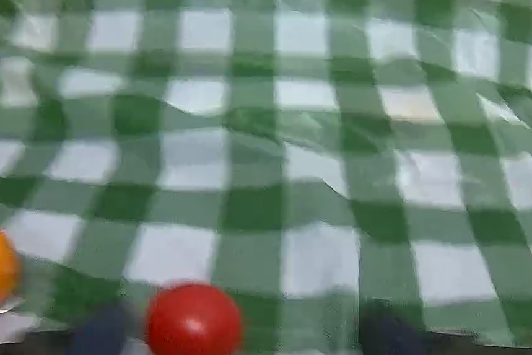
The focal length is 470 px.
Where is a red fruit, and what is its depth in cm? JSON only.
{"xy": [193, 328], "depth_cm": 13.0}
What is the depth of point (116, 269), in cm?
17.1
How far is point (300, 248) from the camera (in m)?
0.18
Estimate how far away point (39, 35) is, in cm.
27.8
